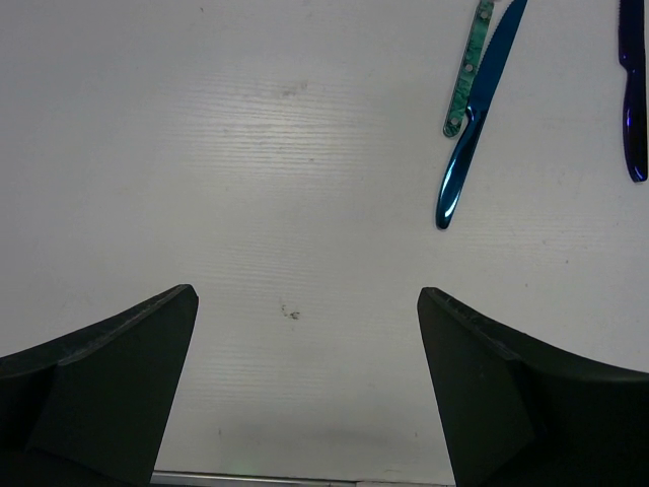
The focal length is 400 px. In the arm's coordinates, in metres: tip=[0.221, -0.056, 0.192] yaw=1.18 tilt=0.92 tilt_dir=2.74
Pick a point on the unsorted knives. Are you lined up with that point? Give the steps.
Unsorted knives: at (476, 121)
Where the gripper would land if it went straight down: (309, 277)
Error right in the image ≈ 0.136 m
Error up in the image ≈ 0.130 m
Image right, in the arm's axes = (cos(yaw), sin(yaw)) = (cos(1.18), sin(1.18)) = (0.381, 0.925)
Image up, in the arm's axes = (-sin(yaw), cos(yaw)) = (-0.925, 0.381)
Move = error right × image right + error up × image up = 0.136 × (0.381, 0.925) + 0.130 × (-0.925, 0.381) = (-0.068, 0.175) m
Goal = tip + move = (0.221, -0.056) + (-0.068, 0.175) = (0.153, 0.119) m
Length of the move = √((-0.068)² + 0.175²) = 0.188 m
Lined up (within 0.02 m)? 0.188 ≥ 0.02, so no
